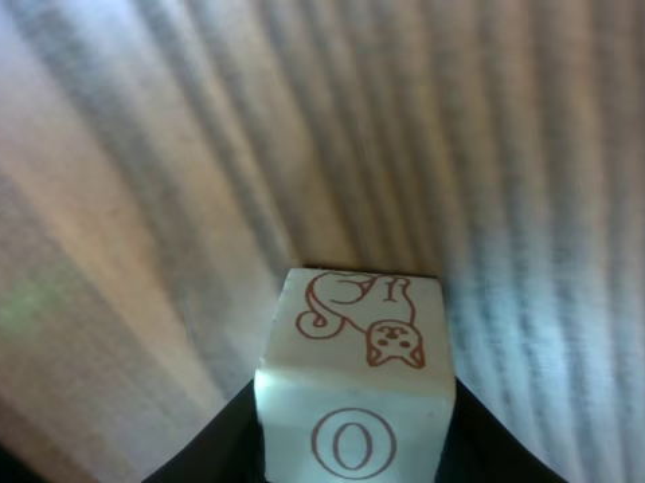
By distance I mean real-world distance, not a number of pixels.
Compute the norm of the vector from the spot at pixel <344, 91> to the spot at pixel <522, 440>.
9.6 centimetres
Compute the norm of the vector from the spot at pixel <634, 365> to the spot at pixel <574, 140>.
5.6 centimetres
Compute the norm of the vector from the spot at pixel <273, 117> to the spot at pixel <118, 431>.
10.9 centimetres
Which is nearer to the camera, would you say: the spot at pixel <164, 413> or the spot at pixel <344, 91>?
the spot at pixel <344, 91>
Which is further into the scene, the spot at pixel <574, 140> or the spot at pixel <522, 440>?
the spot at pixel <522, 440>
